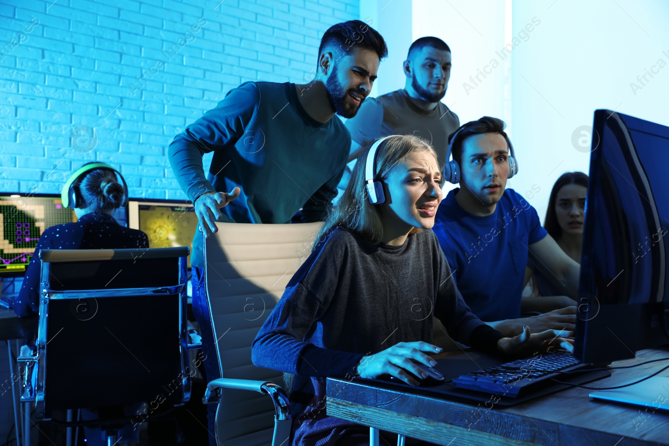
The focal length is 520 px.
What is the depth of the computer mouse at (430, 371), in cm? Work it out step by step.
Edges: (389, 377), (442, 383)
True size ≈ 7.2 cm
Size in pixels = √((442 − 389)² + (383 − 377)²) = 53 px
Depth = focal length × true size / size in pixels = 520 × 7.2 / 53 = 70.6 cm
